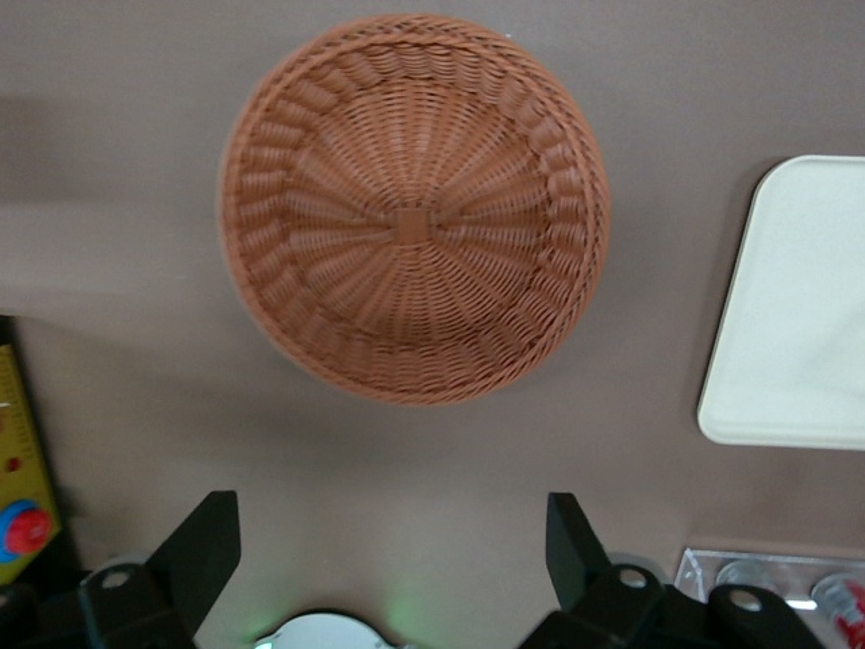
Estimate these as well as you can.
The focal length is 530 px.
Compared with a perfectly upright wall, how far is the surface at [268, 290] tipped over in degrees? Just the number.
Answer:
30
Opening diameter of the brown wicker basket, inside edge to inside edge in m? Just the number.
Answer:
0.275
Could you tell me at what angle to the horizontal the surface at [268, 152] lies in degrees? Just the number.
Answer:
61
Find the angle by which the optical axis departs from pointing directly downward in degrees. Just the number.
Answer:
23
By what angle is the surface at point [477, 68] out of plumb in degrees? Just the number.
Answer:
26
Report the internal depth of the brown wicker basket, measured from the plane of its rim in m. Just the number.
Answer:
0.050
